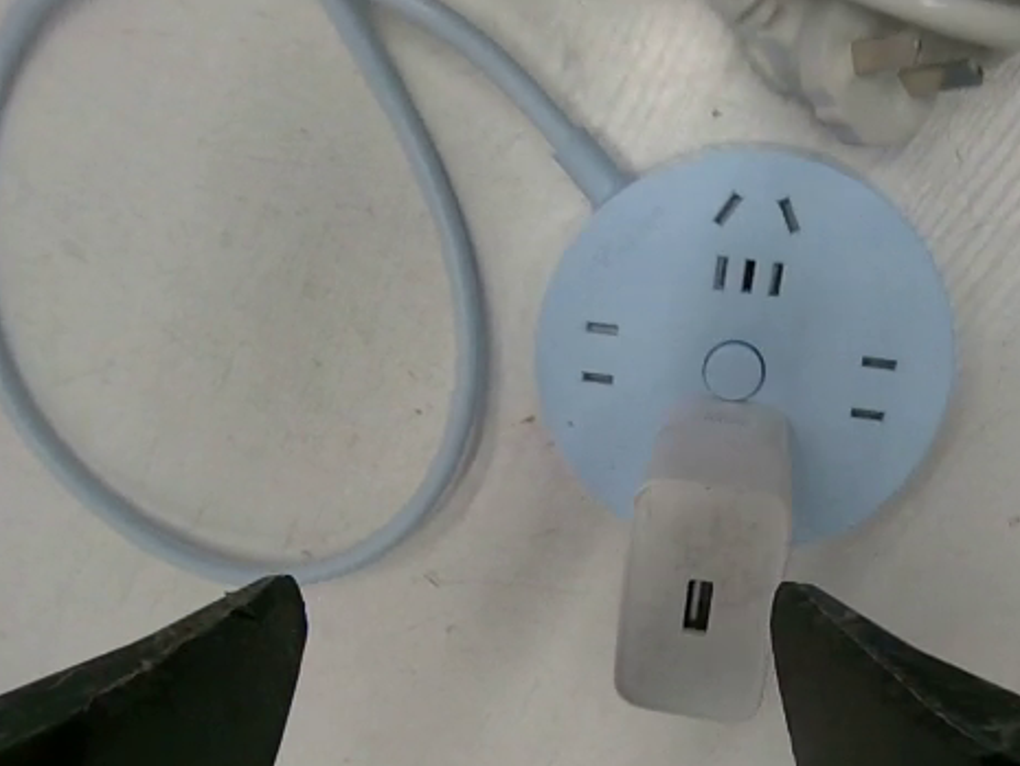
The maximum extent of the plug at (709, 534) is roughly 72 mm.
From the plug at (709, 534) to the round blue socket at (744, 275) it is 68 mm.
The physical width of the plug at (709, 534) comes out to 30 mm.
Along the camera's viewing axis, the plug at (709, 534) is 167 mm out.
The round blue socket at (744, 275) sits 199 mm from the camera.
